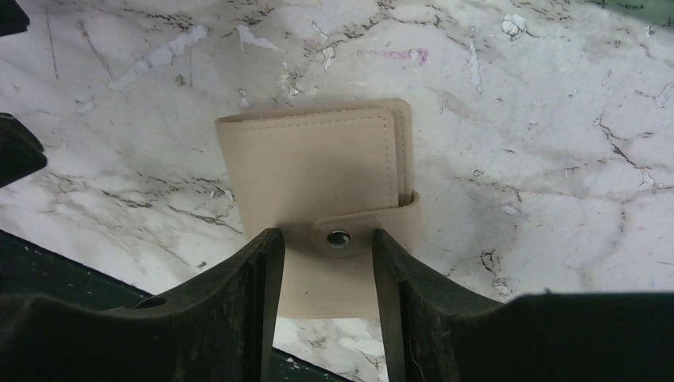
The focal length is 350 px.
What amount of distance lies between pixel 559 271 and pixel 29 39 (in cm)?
26.8

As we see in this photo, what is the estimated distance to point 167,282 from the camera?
0.216 metres

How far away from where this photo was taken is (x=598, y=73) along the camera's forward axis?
12.1 cm

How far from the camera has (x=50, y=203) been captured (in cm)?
20.5

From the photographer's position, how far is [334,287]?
166 millimetres

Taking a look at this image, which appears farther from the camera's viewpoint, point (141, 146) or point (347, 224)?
point (141, 146)

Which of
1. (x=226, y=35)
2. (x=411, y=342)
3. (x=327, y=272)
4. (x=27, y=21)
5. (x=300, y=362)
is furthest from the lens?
(x=300, y=362)

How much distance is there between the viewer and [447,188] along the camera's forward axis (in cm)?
15.1

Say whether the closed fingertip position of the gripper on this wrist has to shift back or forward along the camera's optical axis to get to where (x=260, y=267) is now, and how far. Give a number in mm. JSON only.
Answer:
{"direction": "back", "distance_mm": 43}

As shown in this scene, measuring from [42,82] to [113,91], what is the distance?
0.129ft

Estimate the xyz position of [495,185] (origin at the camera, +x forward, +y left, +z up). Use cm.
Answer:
(14.7, -6.7, 0.3)

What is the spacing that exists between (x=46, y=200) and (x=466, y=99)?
240mm

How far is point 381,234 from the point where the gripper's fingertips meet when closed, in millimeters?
26

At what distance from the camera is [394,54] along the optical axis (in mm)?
131

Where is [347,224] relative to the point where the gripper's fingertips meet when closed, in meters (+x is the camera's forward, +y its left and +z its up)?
(-0.002, -0.009, 0.006)

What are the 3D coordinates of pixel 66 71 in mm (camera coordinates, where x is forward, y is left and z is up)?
(162, 130, 58)

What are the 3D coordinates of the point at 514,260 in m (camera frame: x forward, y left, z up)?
(0.161, -0.082, -0.032)

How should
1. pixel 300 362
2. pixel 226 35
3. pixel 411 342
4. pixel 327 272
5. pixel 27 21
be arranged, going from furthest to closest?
1. pixel 300 362
2. pixel 327 272
3. pixel 226 35
4. pixel 27 21
5. pixel 411 342

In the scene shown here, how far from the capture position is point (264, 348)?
11.0 centimetres

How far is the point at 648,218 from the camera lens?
14.0 centimetres

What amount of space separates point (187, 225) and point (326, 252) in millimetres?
86

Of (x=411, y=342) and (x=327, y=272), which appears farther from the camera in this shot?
(x=327, y=272)

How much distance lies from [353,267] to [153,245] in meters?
0.125

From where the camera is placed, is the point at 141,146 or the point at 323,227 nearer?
the point at 323,227

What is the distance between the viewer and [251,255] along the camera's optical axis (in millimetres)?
108

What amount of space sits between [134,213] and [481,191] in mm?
185

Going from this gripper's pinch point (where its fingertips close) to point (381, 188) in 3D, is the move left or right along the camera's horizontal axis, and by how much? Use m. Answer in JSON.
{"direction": "right", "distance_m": 0.022}
